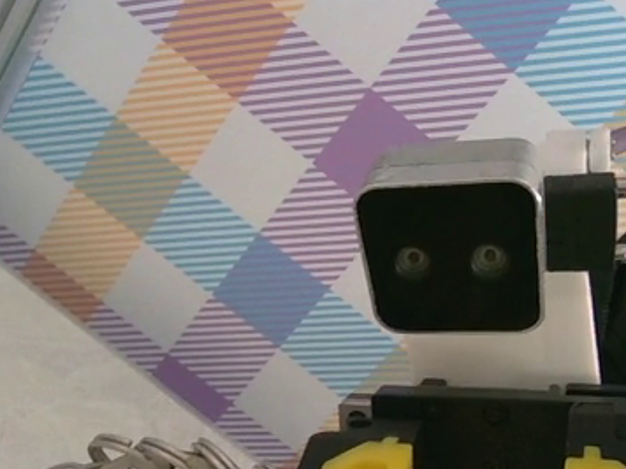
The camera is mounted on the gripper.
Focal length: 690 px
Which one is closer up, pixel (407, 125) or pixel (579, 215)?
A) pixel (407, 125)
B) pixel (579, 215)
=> B
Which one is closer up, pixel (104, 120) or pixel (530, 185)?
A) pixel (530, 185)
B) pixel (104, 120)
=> A
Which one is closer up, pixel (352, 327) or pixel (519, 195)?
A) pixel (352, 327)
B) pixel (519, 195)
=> B
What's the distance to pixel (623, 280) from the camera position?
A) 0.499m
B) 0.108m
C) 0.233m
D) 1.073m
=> C
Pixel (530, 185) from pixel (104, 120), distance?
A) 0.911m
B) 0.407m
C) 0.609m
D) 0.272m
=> C
